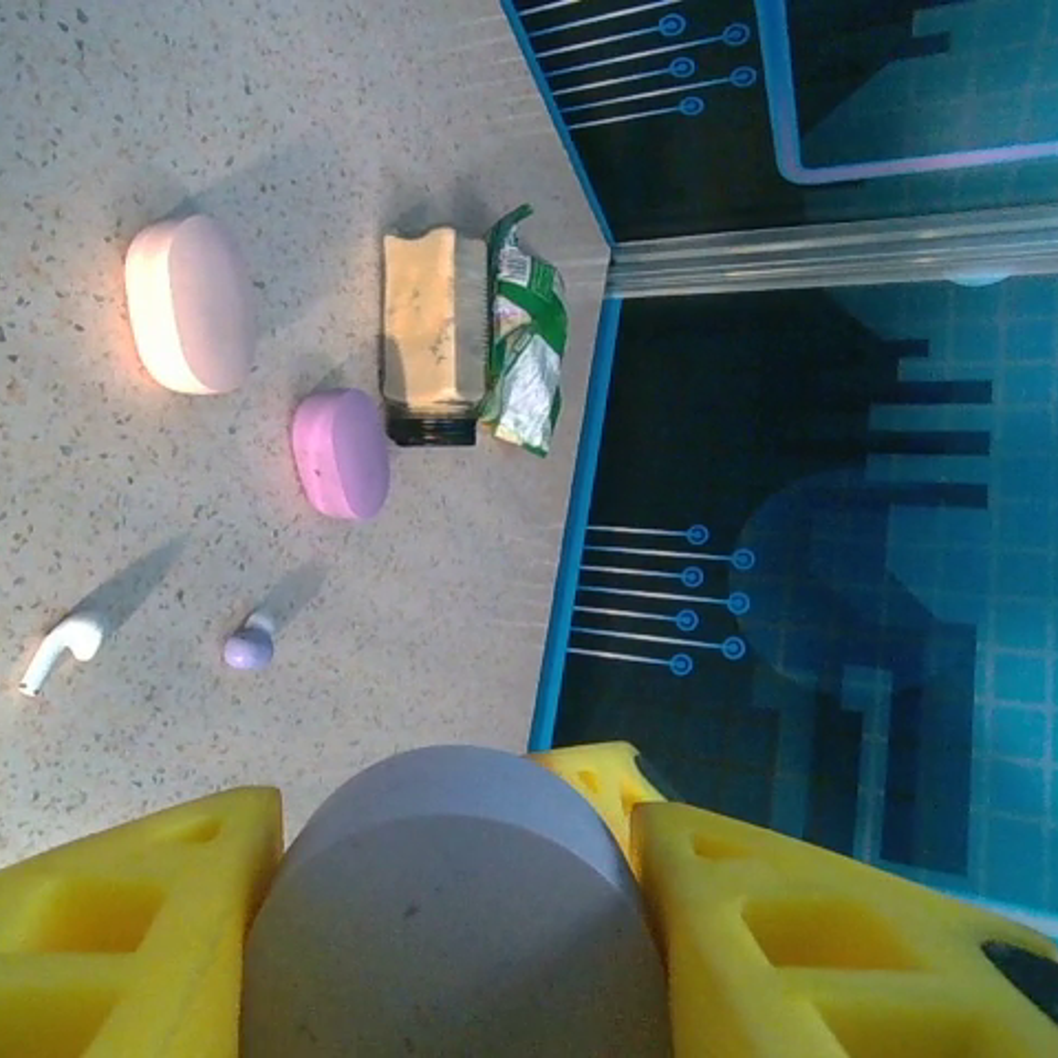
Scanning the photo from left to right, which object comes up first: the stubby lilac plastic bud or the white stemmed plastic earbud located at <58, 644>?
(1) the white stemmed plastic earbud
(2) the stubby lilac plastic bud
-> 1
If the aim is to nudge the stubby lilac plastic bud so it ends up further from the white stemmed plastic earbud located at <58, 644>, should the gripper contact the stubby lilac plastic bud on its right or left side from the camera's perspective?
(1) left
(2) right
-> 1
